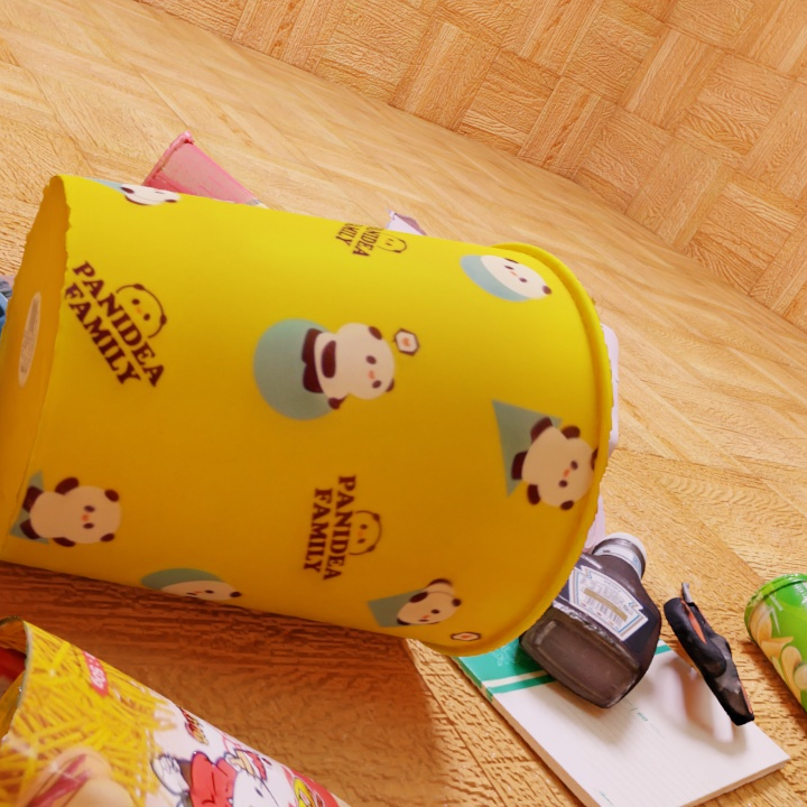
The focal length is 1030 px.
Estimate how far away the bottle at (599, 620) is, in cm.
67.8
